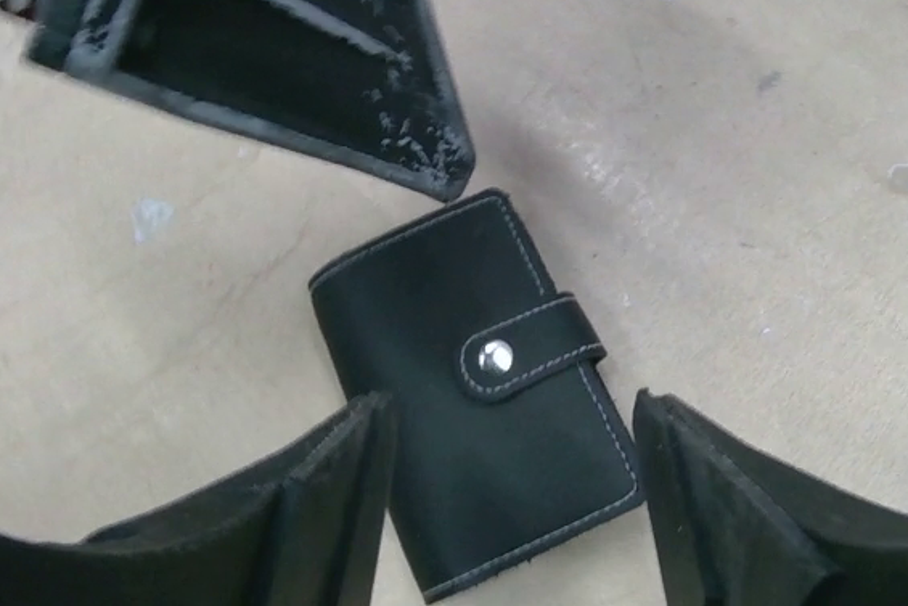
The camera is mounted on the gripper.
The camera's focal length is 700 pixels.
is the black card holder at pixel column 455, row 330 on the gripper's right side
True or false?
false
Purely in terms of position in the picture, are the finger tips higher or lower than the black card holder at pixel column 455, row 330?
lower
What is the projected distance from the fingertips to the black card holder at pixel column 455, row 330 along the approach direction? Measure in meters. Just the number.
0.055
